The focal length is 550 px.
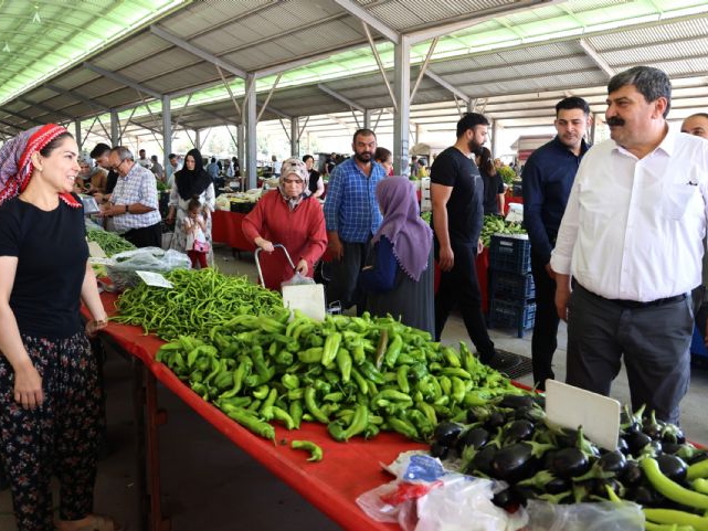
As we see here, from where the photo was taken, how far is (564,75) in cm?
1353

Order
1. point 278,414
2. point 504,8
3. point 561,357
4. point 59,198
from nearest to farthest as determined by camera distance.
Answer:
point 278,414
point 59,198
point 561,357
point 504,8

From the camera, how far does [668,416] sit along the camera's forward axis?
240 cm

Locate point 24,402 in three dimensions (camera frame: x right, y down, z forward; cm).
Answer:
(-128, 53, 216)

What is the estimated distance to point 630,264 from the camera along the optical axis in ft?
7.34

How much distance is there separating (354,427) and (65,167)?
1.47m

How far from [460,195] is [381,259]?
1.13m

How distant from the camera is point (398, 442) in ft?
5.82

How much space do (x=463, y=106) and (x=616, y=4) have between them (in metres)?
7.44

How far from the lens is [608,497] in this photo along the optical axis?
1.22 metres

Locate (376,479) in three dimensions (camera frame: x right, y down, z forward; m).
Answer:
(0.06, 0.59, 1.53)

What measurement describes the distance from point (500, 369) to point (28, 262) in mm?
3639

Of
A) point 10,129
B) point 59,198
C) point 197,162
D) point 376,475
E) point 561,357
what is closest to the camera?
point 376,475

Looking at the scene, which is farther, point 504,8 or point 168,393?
point 504,8

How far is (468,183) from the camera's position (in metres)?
4.16

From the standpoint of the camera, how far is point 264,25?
11034 millimetres

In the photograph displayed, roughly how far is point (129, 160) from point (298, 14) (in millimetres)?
5980

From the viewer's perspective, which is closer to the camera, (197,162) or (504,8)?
(197,162)

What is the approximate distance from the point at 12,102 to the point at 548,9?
29.2 meters

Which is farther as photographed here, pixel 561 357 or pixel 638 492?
pixel 561 357

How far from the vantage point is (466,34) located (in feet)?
40.8

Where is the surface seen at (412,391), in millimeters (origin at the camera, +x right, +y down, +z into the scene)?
(206, 443, 1949)

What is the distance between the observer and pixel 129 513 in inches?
112
